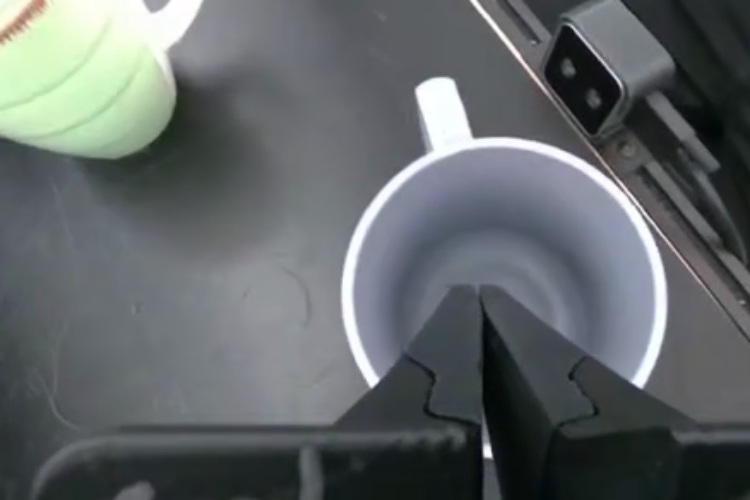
how far is the hand from the cup at (500, 213) at the finger tips
A. 70 mm
B. 98 mm
Answer: B. 98 mm
